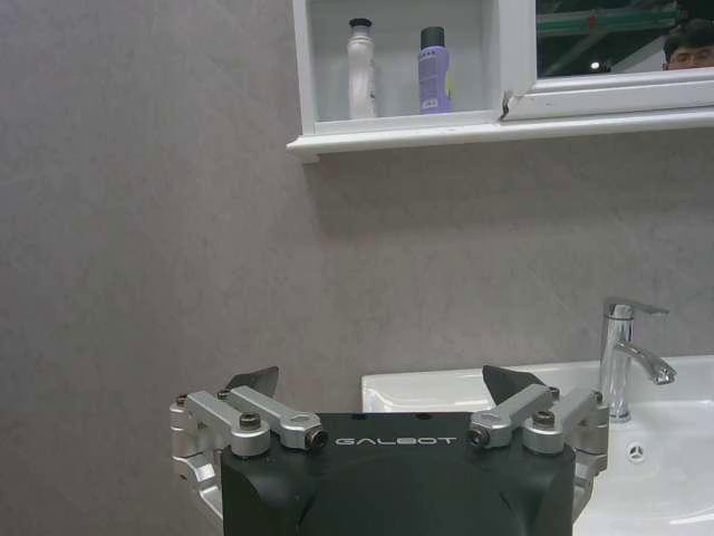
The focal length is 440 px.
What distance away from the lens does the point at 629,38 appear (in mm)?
599

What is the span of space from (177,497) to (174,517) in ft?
0.135

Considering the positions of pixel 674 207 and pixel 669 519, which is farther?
pixel 674 207

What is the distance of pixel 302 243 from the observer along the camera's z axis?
725 millimetres

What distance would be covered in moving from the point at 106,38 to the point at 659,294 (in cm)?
99.8

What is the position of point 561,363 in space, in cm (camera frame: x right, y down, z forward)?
(34.2, 15.4, 73.7)

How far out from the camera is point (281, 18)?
683 millimetres

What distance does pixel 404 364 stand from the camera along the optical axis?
2.445 feet

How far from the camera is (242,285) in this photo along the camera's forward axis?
2.416ft

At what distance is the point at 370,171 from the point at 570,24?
1.124 ft

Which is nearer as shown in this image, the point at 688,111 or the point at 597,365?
the point at 688,111

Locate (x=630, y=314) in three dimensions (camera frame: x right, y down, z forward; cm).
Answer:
(39.1, 6.0, 62.5)

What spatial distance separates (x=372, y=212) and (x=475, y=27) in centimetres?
32.9

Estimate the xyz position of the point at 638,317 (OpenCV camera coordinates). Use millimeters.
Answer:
(466, 75, 725)

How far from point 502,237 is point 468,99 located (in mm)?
226

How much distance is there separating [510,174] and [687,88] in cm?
24.6

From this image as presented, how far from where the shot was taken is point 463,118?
59.3 cm

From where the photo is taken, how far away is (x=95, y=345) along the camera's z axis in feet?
2.484

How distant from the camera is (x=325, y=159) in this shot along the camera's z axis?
706mm

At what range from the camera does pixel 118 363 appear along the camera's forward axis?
76.0 centimetres

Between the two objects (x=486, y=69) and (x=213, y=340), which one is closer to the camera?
(x=486, y=69)
